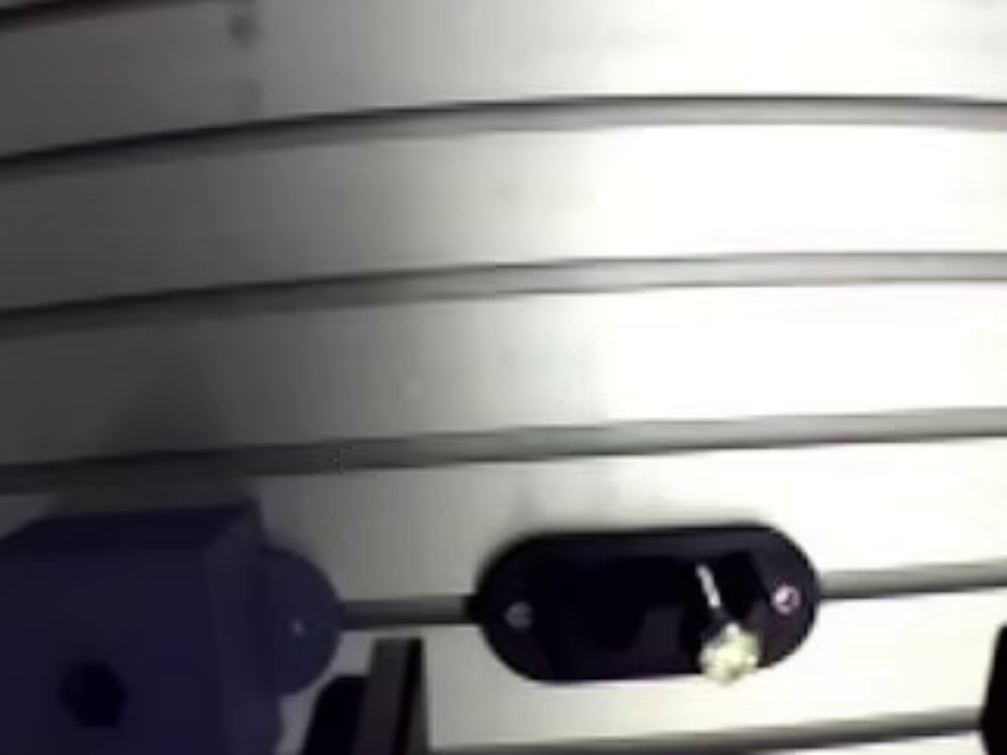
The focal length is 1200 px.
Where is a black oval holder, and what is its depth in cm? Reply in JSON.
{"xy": [646, 603], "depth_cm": 35.0}
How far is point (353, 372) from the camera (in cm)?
35.7
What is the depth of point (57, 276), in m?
0.351
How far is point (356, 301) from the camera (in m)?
0.355
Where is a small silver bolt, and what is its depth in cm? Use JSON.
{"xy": [724, 653], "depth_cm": 32.1}
